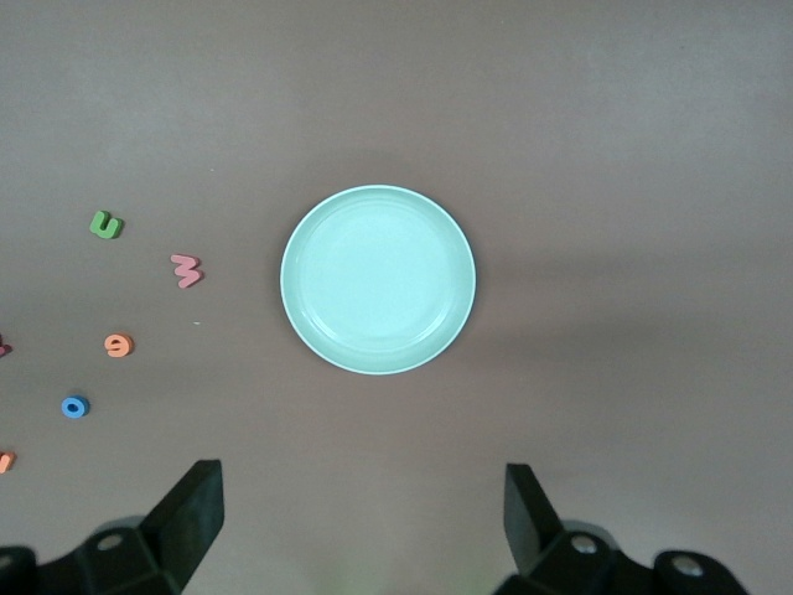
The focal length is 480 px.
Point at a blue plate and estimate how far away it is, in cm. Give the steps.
Location: (378, 273)
Edges: (280, 279), (475, 279)
Size in pixels = 475 − 280 = 195 px
True size ≈ 19.9 cm
Distance from the camera = focal length × true size ÷ size in pixels = 480 × 19.9 ÷ 195 = 49.0 cm
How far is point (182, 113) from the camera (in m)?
0.464
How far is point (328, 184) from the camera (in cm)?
48.7
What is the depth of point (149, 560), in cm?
10.5
